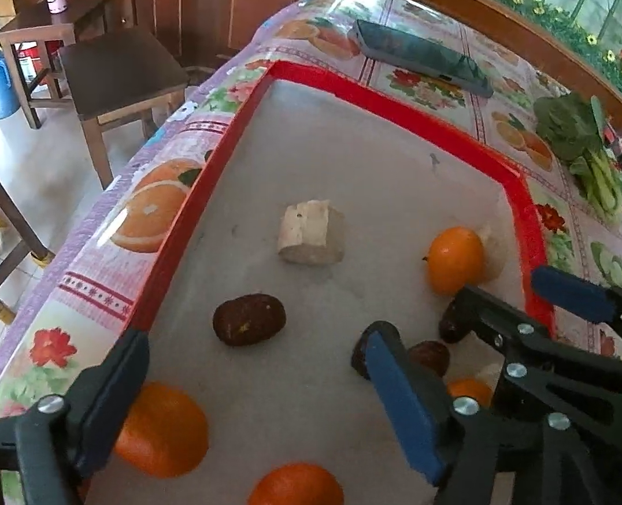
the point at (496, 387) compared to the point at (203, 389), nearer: point at (496, 387)
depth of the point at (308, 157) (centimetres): 21
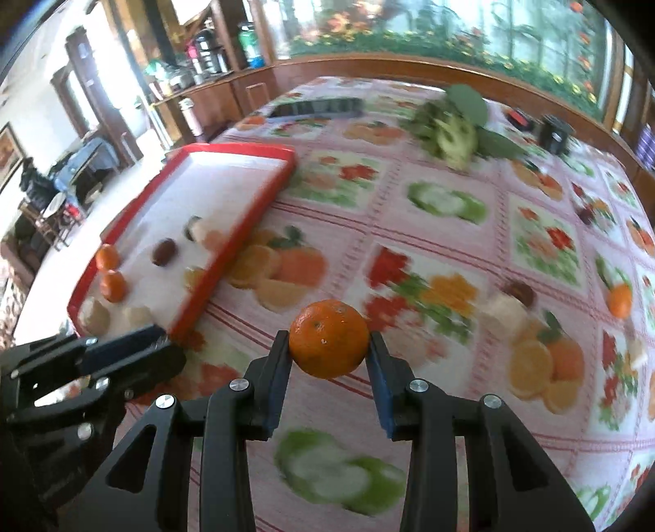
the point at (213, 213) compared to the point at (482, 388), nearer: point at (482, 388)
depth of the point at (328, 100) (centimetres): 39
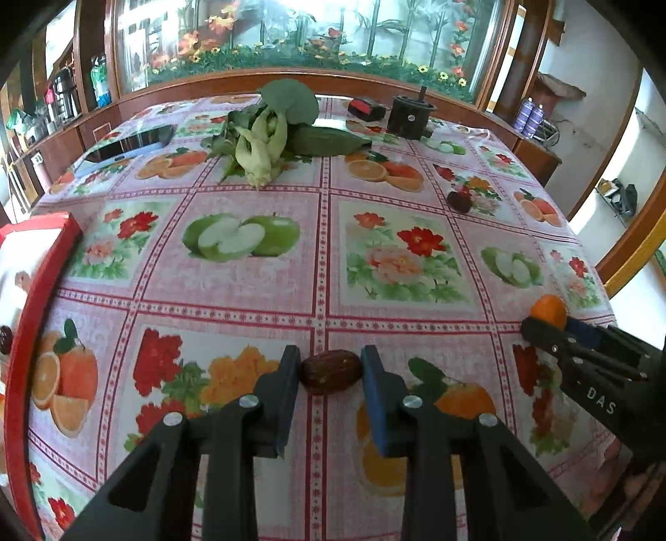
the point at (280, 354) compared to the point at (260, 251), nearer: point at (280, 354)
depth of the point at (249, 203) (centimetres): 19
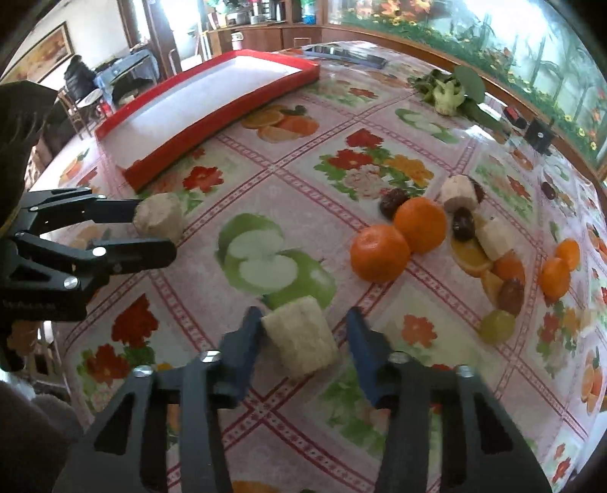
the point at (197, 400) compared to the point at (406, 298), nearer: point at (197, 400)
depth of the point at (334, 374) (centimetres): 11
